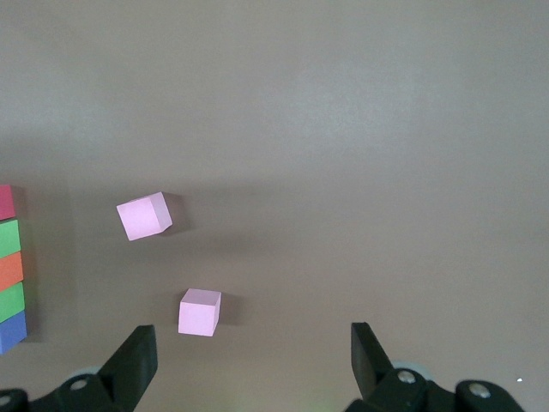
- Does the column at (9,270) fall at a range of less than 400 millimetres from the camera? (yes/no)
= no
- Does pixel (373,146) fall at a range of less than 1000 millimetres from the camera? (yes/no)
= yes
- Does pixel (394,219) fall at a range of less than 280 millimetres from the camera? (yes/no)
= no
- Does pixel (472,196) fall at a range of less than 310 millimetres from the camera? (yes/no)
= no
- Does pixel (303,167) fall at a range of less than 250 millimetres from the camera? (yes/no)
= no
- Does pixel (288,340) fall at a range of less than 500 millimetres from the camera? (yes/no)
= no
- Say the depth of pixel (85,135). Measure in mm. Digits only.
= 586
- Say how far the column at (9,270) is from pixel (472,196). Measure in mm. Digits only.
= 850
